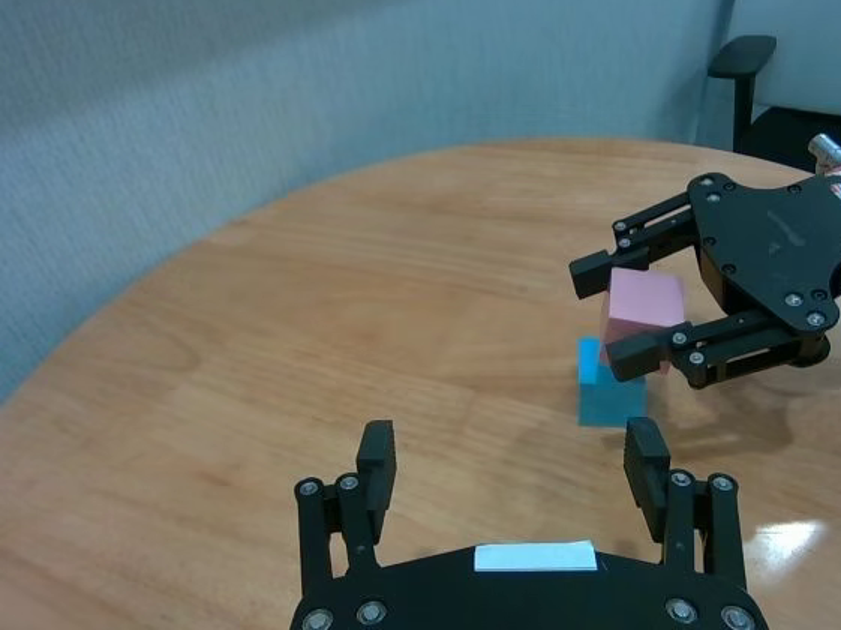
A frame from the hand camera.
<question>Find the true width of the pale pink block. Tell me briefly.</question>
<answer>About 3.1 centimetres.</answer>
